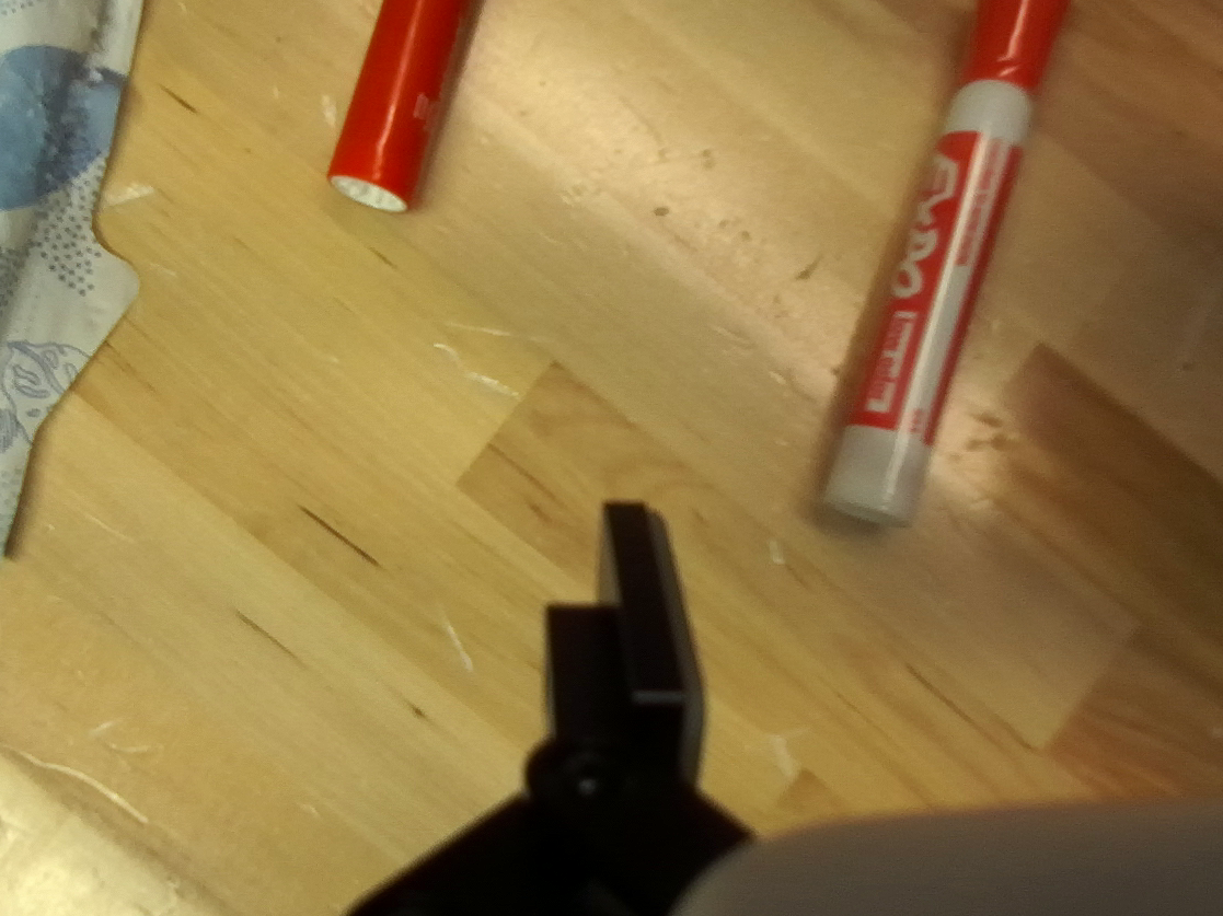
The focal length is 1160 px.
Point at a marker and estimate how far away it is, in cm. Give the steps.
Position in the image: (889, 438)
Opposite edges: (908, 239), (987, 264)
Span in pixels = sqrt((987 - 908)**2 + (264 - 239)**2) = 83 px
Real span ~ 1.6 cm
Distance from the camera = focal length * real span / span in pixels = 1160 * 1.6 / 83 = 22.4 cm
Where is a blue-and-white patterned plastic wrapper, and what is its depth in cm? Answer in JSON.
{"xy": [20, 298], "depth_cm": 24.0}
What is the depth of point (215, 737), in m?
0.248
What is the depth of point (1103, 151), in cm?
25.3
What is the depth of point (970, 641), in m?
0.251
